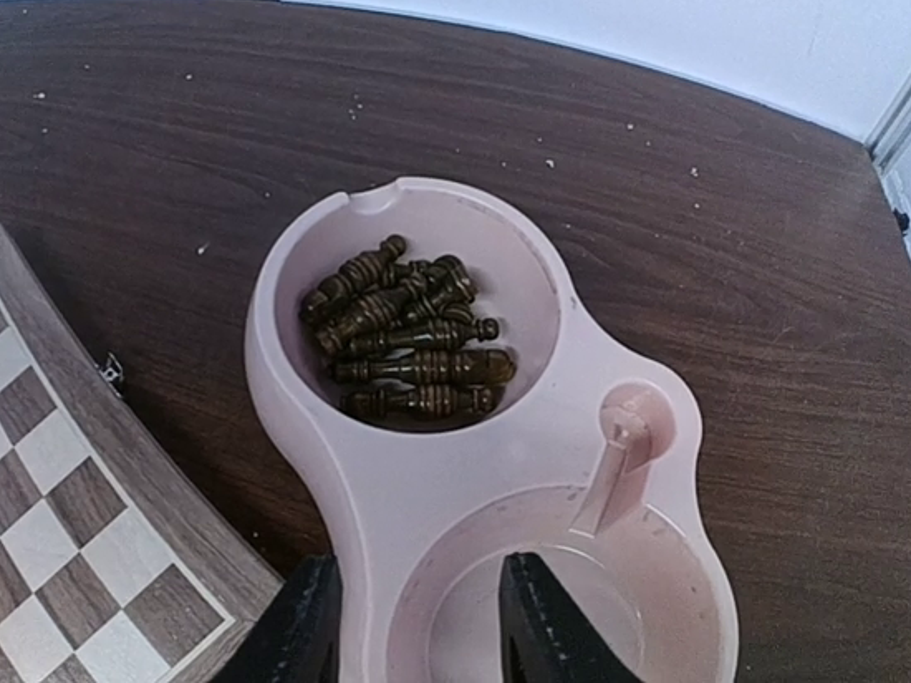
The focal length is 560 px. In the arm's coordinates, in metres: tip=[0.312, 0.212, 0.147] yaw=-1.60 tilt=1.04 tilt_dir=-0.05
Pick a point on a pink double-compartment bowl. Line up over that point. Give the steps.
Pink double-compartment bowl: pixel (575, 474)
Going straight down, the gripper lands at: (413, 607)
Offset right in the image: about 0.060 m
Offset up in the image: about 0.046 m
Image right, in the arm's axes = (cos(yaw), sin(yaw)) = (cos(-1.60), sin(-1.60)) = (-0.029, -1.000)
Image up, in the arm's axes = (-sin(yaw), cos(yaw)) = (1.000, -0.029)
Move = offset right * image right + offset up * image up = 0.060 * (-0.029, -1.000) + 0.046 * (1.000, -0.029) = (0.044, -0.061) m
New position = tip + move = (0.312, 0.212) + (0.044, -0.061) = (0.356, 0.151) m
Distance to move = sqrt(0.044^2 + (-0.061)^2) = 0.075 m
Lined up to begin with (within 0.02 m)? 0.075 >= 0.02, so no
